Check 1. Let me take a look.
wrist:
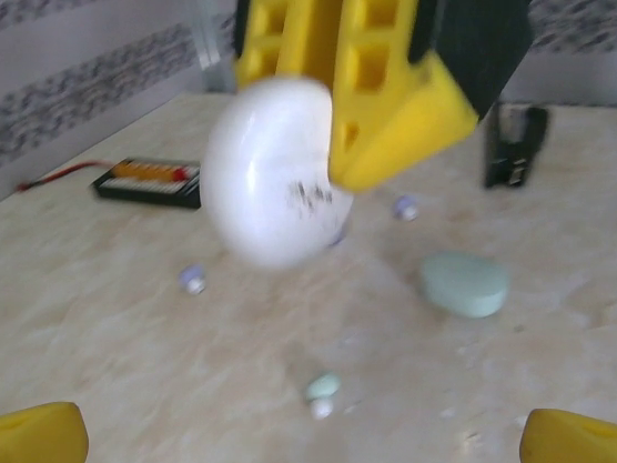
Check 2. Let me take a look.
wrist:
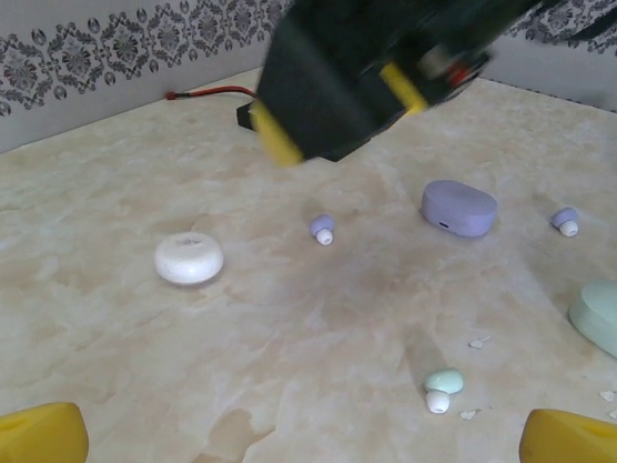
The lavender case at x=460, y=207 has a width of 5.7cm.
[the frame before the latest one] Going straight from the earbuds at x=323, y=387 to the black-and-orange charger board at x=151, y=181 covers 33.4cm.
